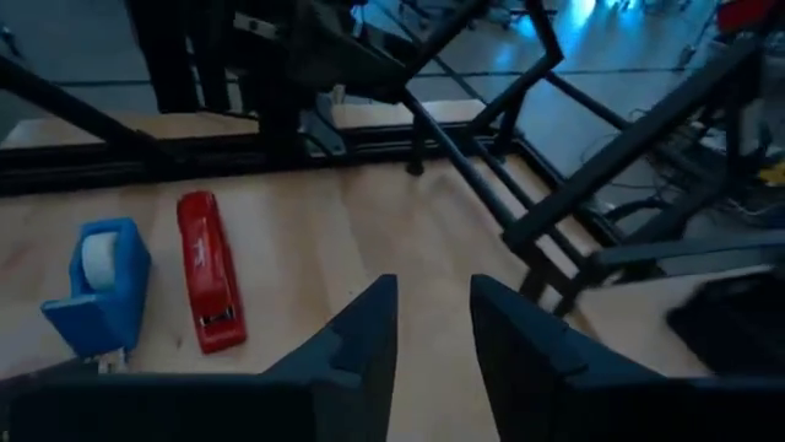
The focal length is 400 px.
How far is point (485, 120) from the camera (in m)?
0.579
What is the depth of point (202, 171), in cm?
50.7
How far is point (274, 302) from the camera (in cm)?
38.7
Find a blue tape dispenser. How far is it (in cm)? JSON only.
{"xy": [102, 285], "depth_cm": 32.0}
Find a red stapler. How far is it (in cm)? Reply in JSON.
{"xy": [210, 270], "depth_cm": 34.0}
